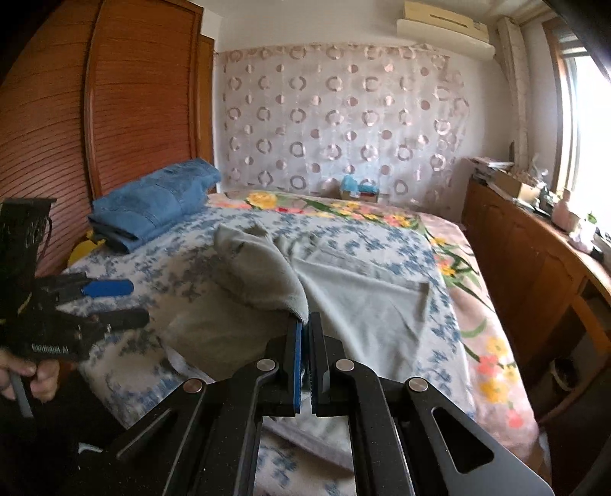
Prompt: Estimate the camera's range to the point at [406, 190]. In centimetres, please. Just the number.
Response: 181.2

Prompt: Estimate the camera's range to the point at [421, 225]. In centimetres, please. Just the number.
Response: 115.4

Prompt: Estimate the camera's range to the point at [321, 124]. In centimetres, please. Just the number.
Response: 174.6

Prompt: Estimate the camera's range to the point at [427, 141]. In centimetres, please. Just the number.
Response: 155.9

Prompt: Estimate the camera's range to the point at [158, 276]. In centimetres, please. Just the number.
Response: 30.6

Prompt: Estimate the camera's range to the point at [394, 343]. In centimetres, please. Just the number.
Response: 23.3

